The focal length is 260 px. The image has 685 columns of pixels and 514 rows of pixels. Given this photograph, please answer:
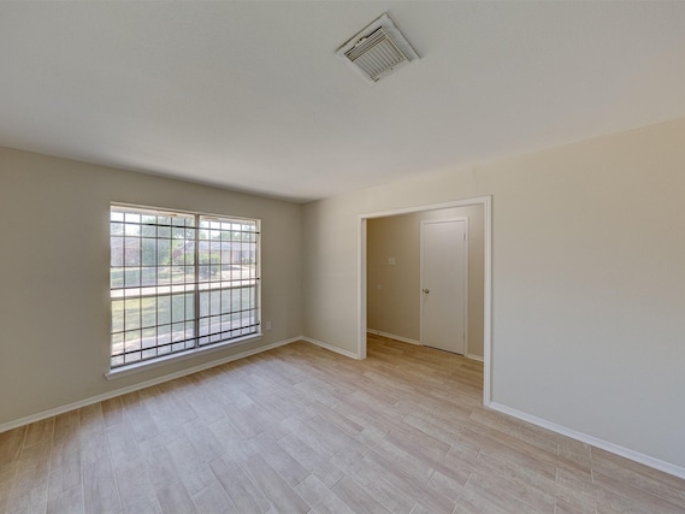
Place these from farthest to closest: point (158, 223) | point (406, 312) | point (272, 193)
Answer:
point (406, 312)
point (272, 193)
point (158, 223)

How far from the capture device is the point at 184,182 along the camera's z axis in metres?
3.22

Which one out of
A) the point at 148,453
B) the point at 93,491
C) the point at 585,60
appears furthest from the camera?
the point at 148,453

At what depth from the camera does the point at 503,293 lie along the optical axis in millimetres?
2633

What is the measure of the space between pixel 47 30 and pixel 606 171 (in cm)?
349

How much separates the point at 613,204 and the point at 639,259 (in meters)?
0.45

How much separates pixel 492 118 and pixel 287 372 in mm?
3369

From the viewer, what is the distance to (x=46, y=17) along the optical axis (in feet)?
3.20

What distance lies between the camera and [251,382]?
3071 mm

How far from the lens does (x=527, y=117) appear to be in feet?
6.02

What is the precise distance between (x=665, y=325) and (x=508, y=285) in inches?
38.0

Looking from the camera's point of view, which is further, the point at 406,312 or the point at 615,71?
the point at 406,312

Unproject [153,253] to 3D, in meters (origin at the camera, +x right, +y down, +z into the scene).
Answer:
(-2.30, -0.04, 3.06)

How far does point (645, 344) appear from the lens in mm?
2011

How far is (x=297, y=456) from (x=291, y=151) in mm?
2493

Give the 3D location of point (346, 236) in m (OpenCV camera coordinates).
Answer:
(0.04, -0.32, 4.04)

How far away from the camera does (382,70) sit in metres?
1.33

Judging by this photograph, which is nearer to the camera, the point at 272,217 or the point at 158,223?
the point at 158,223

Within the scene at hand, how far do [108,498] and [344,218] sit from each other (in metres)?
3.58

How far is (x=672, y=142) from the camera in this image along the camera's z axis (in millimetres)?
1930

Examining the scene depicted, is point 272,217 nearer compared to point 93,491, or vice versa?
point 93,491

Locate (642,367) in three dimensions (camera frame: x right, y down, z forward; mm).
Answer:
(2198, 815, 2021)

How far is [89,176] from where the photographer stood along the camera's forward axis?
8.38 feet
